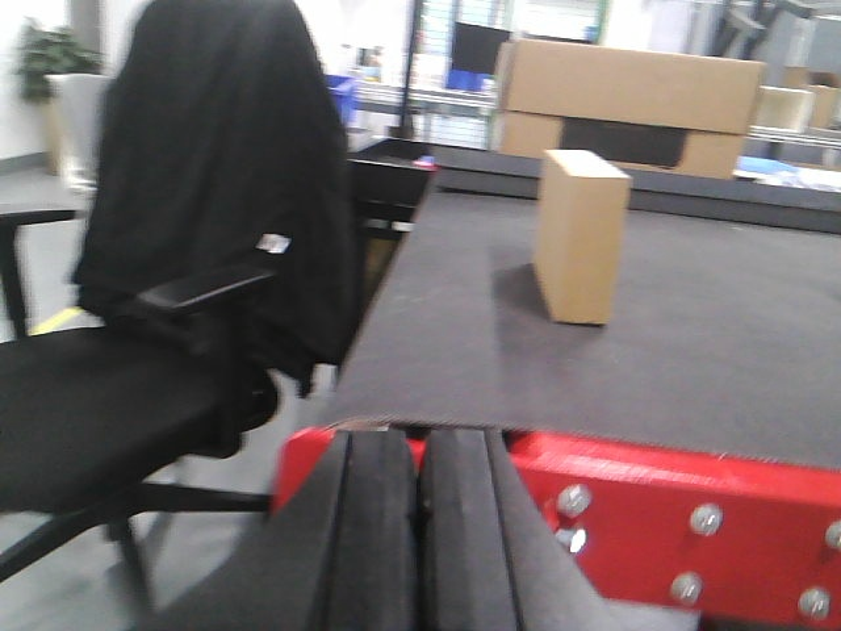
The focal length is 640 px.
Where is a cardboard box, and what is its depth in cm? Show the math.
Location: (547, 78)
Edge pixels: (501, 73), (756, 99)
Apparent size = √((756 − 501)² + (99 − 73)²) = 256 px
Physical size ≈ 48.6 cm
Distance = focal length × physical size ÷ apparent size = 640 × 48.6 ÷ 256 = 121.5 cm
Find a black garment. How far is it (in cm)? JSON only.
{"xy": [224, 150], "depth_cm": 115.5}
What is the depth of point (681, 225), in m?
1.16
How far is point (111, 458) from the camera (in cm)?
92.1
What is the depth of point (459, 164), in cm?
128.7
